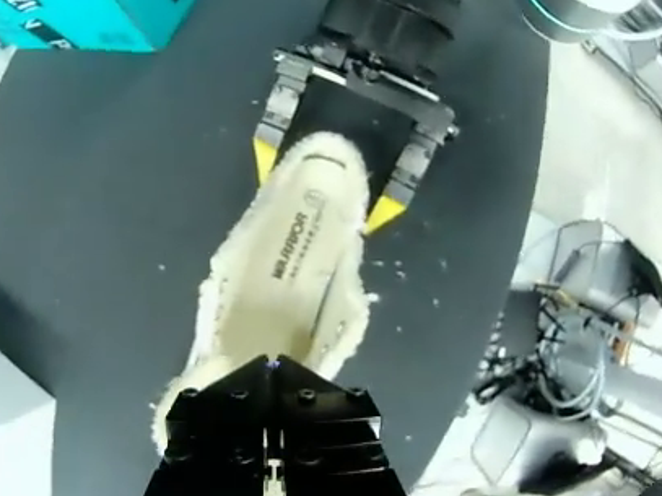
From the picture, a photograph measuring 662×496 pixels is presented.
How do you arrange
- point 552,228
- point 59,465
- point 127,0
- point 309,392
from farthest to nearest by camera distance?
1. point 552,228
2. point 59,465
3. point 127,0
4. point 309,392

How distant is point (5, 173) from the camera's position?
0.875 feet

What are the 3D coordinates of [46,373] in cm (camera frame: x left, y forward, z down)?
(30.1, 26.0, 14.3)

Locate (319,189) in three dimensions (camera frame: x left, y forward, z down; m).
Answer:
(0.008, 0.255, -0.044)

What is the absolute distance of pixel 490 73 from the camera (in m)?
0.29

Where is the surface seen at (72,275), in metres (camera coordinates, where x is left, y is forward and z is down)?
(0.250, 0.267, 0.030)

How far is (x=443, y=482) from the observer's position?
1.00m

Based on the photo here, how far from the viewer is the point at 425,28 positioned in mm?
163

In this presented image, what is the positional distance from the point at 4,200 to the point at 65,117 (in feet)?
0.44

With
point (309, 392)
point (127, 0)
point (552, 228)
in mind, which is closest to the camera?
point (309, 392)

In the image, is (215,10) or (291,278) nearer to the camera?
(291,278)

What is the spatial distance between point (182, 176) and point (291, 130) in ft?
0.34

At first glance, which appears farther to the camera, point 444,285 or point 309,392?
point 444,285

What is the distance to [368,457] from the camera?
7.0cm

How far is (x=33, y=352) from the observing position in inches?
10.26

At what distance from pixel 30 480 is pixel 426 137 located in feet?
1.73

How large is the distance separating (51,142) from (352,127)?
1.051 ft

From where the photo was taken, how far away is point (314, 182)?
0.832ft

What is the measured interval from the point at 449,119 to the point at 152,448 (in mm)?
377

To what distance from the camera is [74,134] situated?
27.1cm

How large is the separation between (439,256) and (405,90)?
0.14m

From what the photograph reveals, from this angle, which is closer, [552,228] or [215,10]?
[215,10]

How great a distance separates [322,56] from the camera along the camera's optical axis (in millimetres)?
209
